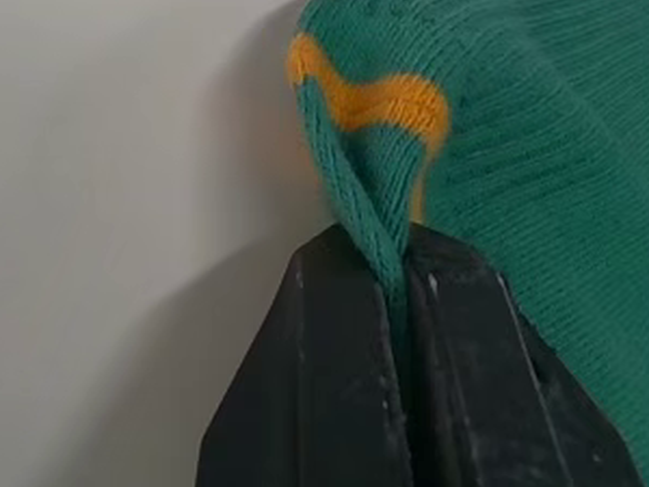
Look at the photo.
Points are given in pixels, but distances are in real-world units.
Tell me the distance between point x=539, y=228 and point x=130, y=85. 58 mm
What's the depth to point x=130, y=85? 101 mm
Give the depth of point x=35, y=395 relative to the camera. 85 mm
